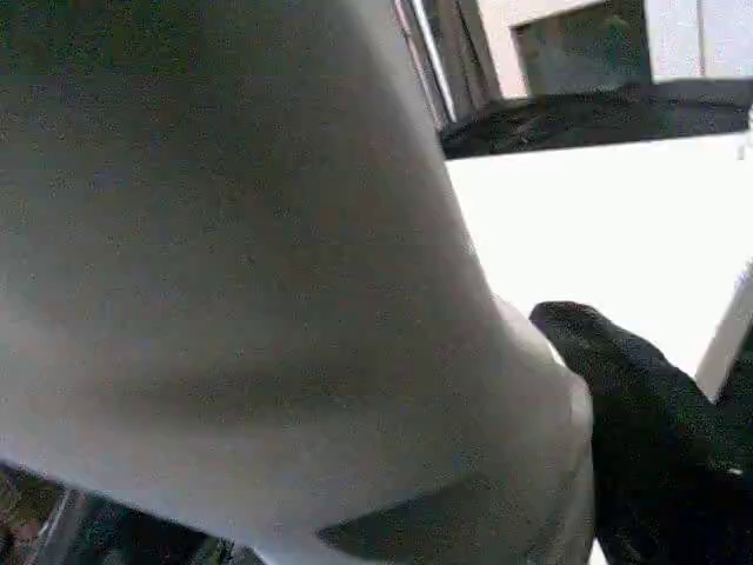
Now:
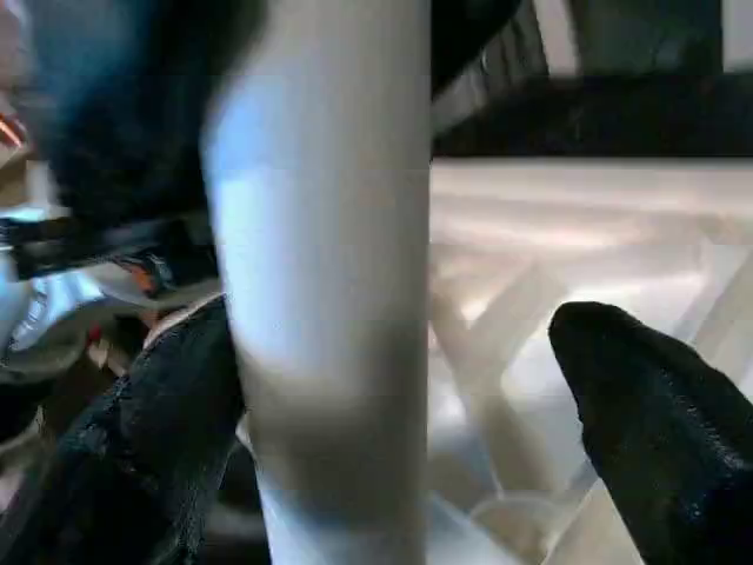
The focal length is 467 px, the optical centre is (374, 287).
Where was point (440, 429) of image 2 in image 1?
hidden
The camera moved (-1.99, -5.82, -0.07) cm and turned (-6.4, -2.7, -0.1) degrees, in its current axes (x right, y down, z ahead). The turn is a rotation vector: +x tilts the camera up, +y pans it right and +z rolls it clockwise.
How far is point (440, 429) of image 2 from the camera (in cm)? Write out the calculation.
In image 1: hidden, so can't triangulate
Depth by eye ≈ 30.6 cm
